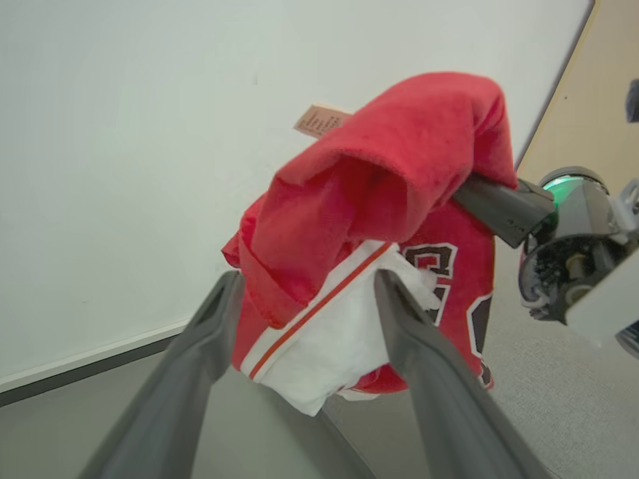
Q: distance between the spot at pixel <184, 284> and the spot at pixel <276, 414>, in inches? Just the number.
13.9
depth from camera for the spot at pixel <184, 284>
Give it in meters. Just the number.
0.692
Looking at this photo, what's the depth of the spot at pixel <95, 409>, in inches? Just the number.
23.9
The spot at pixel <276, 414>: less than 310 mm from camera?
No.
